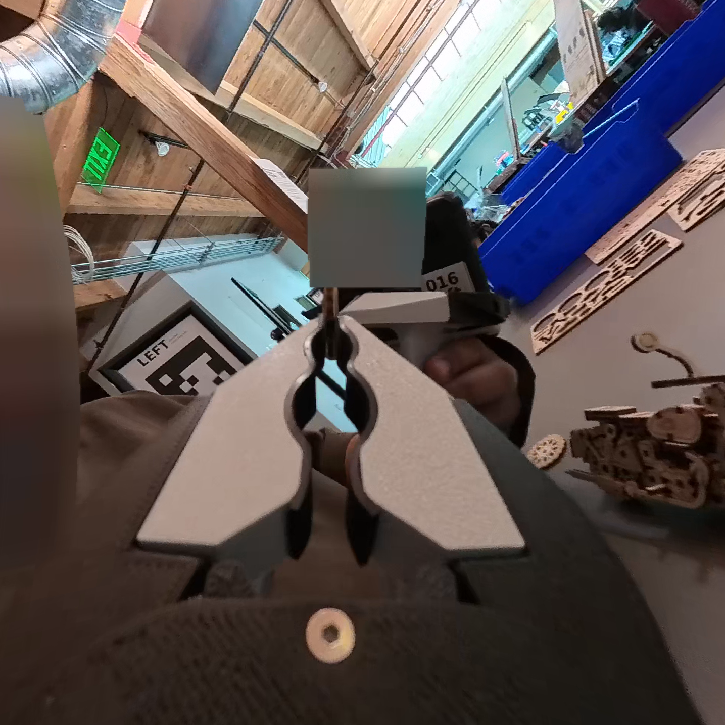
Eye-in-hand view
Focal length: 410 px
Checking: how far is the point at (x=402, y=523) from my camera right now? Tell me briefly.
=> Looks like 6.9 centimeters.
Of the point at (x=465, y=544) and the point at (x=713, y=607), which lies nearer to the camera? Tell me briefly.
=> The point at (x=465, y=544), I think.
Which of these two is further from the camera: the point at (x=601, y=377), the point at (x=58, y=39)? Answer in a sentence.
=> The point at (x=58, y=39) sits farther back.
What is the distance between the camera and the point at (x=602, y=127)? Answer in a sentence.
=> That's 67.8 centimeters.
